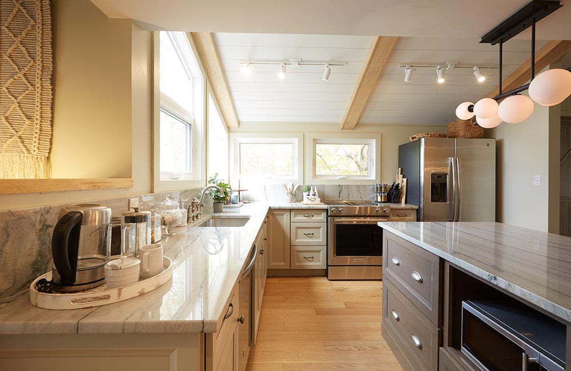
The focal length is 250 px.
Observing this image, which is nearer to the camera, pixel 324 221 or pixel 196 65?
pixel 196 65

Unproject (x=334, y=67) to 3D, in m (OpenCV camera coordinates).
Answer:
(0.51, -1.23, 2.57)

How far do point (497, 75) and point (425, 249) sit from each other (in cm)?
269

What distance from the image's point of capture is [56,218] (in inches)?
34.9

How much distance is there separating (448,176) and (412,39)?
1662mm

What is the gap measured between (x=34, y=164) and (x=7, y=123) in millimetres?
197

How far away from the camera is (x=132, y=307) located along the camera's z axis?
0.69m

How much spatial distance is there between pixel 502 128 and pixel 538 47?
3.27 feet

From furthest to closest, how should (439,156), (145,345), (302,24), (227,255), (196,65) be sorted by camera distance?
(439,156), (196,65), (302,24), (227,255), (145,345)

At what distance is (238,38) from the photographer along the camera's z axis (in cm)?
225

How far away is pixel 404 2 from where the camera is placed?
125 centimetres

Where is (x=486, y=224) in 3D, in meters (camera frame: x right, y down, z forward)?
(1.49, 0.29, 1.84)

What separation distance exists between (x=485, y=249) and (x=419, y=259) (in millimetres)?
305

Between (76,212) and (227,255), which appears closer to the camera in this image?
(76,212)

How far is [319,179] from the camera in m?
3.71

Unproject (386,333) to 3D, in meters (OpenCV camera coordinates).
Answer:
(0.74, 1.09, 1.83)

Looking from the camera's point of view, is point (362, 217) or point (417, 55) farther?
point (362, 217)

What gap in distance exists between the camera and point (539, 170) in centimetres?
265

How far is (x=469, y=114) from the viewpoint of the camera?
1.71 metres

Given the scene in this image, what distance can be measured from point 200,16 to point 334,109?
89.8 inches

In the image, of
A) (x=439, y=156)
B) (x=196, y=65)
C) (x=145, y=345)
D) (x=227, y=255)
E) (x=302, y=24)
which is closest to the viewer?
(x=145, y=345)

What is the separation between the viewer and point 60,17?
125 cm

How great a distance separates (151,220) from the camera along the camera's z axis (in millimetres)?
1323
